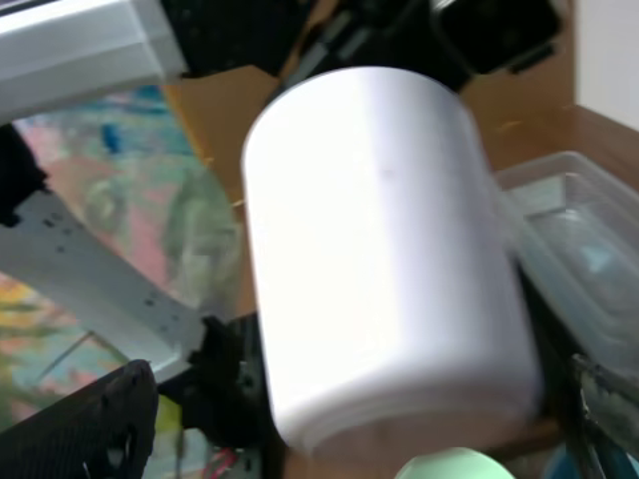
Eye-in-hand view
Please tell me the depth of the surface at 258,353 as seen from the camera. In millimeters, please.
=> 520 millimeters.
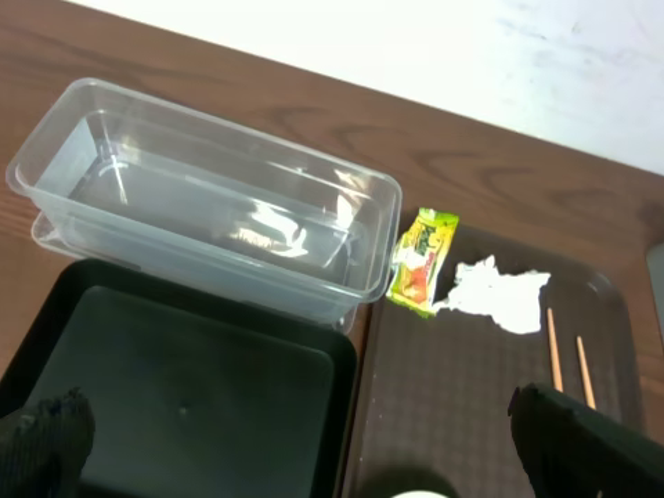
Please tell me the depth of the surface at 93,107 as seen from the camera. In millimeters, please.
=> 407 millimeters.
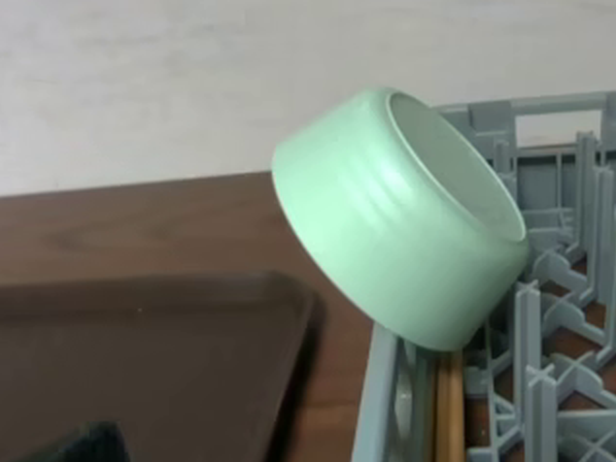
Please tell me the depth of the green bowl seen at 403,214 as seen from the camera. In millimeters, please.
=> 208 millimeters.
